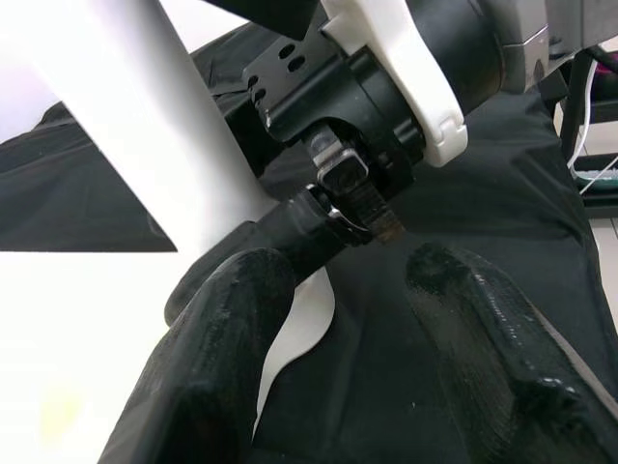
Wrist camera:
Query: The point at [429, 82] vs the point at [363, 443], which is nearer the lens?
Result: the point at [429, 82]
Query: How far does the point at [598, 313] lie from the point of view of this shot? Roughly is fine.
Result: ~0.16 m
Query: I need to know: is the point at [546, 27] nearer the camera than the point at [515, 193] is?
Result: yes
